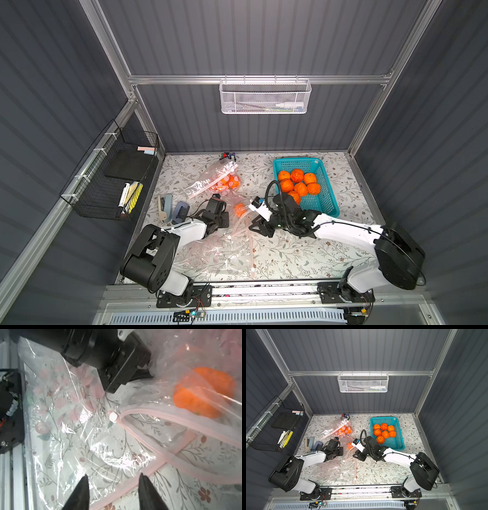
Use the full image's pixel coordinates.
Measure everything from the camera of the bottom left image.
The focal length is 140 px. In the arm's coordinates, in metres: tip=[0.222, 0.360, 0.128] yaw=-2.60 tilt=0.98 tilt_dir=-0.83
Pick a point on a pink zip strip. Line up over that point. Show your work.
Pink zip strip: pixel (116, 495)
Going straight down, the gripper lands at: (141, 484)
Gap right in the image ≈ -0.036 m
Gap up in the image ≈ -0.012 m
Image right, in the arm's axes = (cos(yaw), sin(yaw)) = (cos(-2.60), sin(-2.60)) = (-0.857, -0.516)
Image up, in the arm's axes = (-sin(yaw), cos(yaw)) = (0.516, -0.857)
Move = gap right * image right + gap up * image up = -0.036 * (-0.857, -0.516) + (-0.012) * (0.516, -0.857) = (0.025, 0.029) m
New position = tip + move = (0.222, 0.360) + (0.025, 0.029) = (0.247, 0.389) m
Distance to move = sqrt(0.025^2 + 0.029^2) = 0.038 m
Lined up already (within 0.02 m)? 0.038 >= 0.02, so no
